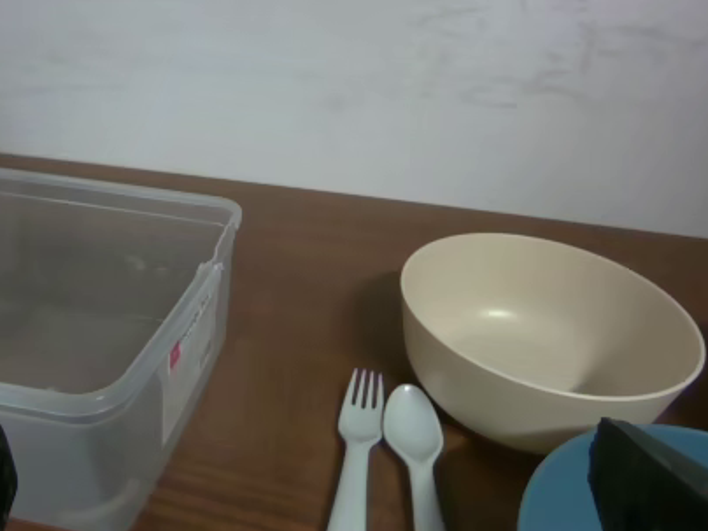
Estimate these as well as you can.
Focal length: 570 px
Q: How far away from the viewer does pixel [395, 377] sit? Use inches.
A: 14.9
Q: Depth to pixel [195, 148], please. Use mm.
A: 621
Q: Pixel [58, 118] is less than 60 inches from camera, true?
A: yes
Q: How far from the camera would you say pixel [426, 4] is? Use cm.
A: 53.2
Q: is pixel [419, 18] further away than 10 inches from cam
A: yes
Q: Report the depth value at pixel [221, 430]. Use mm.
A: 320
